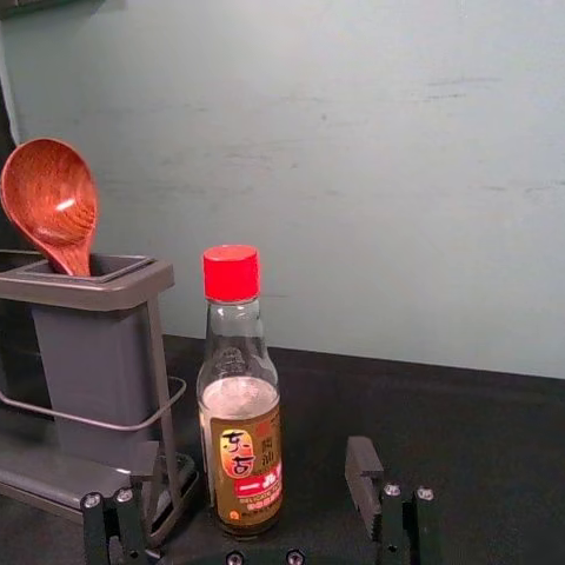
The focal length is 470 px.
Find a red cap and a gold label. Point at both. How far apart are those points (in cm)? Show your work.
Red cap: at (231, 265), depth: about 22.8 cm
Gold label: at (244, 444), depth: about 25.1 cm
Gap across the image: about 9.7 cm
Depth gap = 25.1 - 22.8 = 2.3 cm
Total distance = sqrt(gap across the image^2 + depth gap^2) = sqrt(9.7^2 + 2.3^2) = 10.0 cm
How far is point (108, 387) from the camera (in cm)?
26.0
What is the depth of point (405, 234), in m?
0.723
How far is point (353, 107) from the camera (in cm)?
69.6
